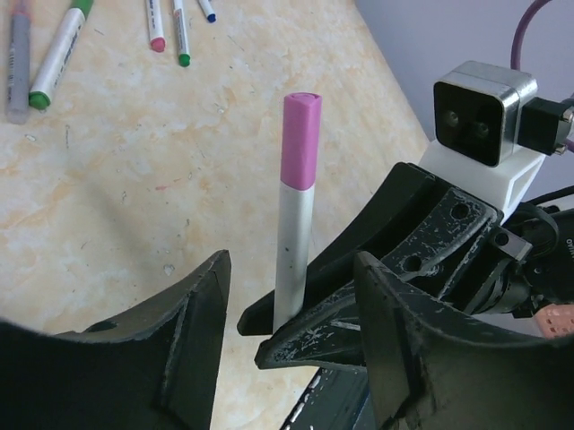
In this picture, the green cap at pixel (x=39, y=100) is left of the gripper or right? For the green cap at pixel (x=39, y=100), it's left.
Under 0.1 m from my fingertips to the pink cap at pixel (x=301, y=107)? yes
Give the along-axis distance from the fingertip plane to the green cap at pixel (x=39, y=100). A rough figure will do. Estimated 5 in.
